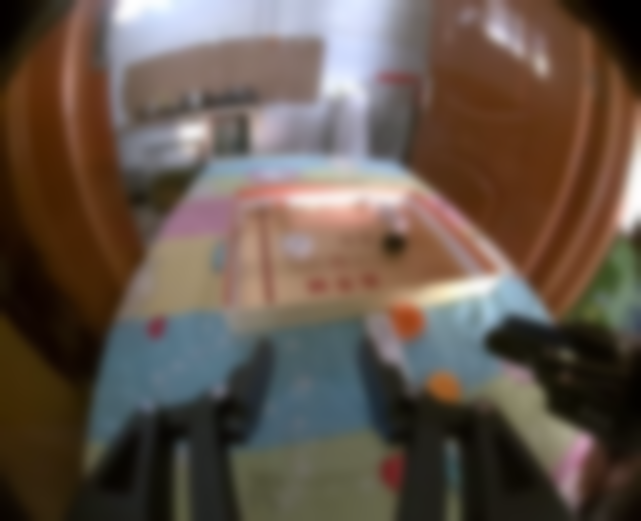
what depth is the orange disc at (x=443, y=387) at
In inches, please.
Approx. 6.2 in.
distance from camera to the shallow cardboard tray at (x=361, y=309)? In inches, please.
Approx. 8.1 in.
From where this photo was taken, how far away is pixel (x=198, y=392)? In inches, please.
Approx. 6.0 in.
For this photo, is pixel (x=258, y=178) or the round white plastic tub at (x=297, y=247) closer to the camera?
The round white plastic tub at (x=297, y=247).
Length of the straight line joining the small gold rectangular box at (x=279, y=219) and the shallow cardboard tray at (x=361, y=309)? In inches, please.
Approx. 6.3 in.
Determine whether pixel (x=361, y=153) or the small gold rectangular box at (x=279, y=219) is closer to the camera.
The small gold rectangular box at (x=279, y=219).
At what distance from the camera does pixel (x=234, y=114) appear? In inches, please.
Approx. 52.0 in.
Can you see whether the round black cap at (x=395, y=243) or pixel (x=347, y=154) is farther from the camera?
Pixel (x=347, y=154).
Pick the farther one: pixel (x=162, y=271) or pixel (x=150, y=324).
Pixel (x=162, y=271).
